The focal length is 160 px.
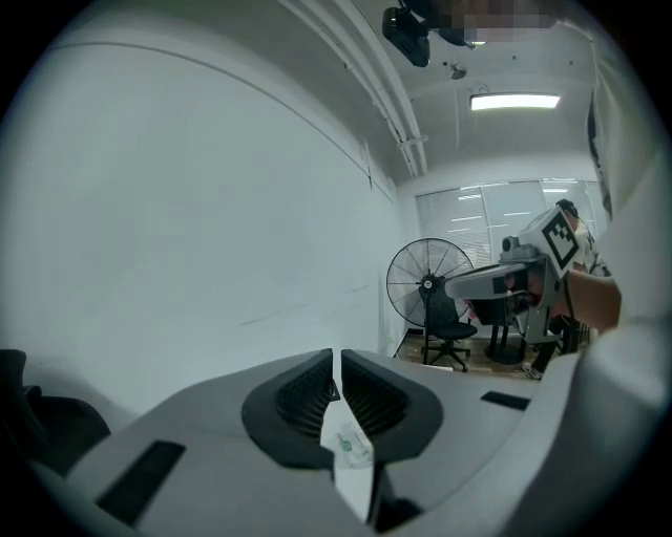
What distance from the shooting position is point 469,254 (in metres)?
1.879

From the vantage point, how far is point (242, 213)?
0.474 metres

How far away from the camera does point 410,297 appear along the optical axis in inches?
50.64

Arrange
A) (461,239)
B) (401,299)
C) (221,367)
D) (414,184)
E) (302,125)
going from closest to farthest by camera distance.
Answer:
(221,367) < (302,125) < (401,299) < (461,239) < (414,184)

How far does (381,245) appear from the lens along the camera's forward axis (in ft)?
4.987

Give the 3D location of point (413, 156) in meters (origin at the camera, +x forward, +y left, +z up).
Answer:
(1.730, -1.037, 1.516)

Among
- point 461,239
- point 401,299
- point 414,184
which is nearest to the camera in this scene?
point 401,299

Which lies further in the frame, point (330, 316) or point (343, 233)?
point (343, 233)

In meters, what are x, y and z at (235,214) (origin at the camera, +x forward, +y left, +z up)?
(0.456, 0.329, 0.183)

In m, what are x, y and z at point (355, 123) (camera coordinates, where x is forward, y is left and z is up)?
(1.376, -0.219, 1.629)

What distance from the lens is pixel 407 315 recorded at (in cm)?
128.2

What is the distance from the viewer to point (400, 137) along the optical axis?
1.399m

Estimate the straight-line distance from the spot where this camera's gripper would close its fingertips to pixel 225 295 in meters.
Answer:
0.458

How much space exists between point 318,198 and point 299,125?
18.52 inches

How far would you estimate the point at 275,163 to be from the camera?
58.6 cm

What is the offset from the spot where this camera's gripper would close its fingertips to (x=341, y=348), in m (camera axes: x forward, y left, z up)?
(0.761, -0.028, -0.413)

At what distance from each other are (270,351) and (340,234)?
2.381 ft

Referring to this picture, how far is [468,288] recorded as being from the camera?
5.98 inches

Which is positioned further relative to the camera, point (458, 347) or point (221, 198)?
point (458, 347)

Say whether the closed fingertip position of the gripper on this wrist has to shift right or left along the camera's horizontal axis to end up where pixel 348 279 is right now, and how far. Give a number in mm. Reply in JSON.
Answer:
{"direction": "right", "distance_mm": 69}

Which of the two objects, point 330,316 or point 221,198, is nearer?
point 221,198

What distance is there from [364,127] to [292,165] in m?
1.712

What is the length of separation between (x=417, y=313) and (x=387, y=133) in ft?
8.345

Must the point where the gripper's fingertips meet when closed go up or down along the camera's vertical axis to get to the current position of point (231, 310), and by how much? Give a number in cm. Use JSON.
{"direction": "down", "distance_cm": 7.4}

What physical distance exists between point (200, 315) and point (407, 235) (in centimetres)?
256.8

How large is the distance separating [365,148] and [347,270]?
4.845 feet

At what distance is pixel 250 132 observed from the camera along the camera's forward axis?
47.9cm
